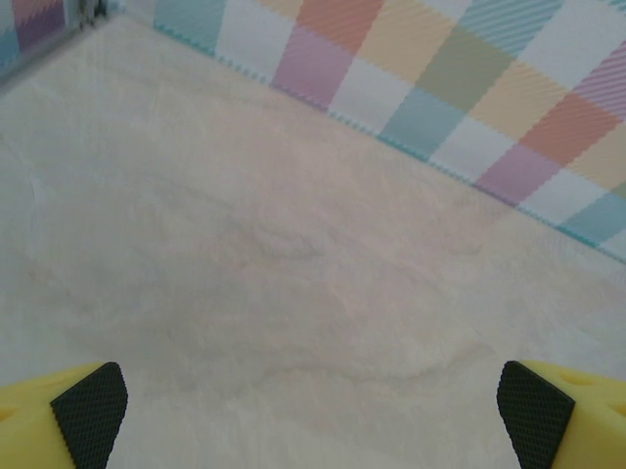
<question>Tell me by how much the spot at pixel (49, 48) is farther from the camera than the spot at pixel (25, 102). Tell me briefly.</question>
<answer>The spot at pixel (49, 48) is 60 mm farther back.</answer>
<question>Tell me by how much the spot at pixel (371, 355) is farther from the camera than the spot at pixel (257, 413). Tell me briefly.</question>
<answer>The spot at pixel (371, 355) is 65 mm farther back.</answer>
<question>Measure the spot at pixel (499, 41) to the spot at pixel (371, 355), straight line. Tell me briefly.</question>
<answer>Looks like 397 mm.</answer>
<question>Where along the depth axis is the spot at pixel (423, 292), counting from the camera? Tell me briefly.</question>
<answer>I'd estimate 410 mm.</answer>
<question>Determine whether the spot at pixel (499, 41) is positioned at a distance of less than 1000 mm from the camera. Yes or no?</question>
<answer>Yes</answer>
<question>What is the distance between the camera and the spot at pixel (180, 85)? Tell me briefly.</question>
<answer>About 448 mm.</answer>
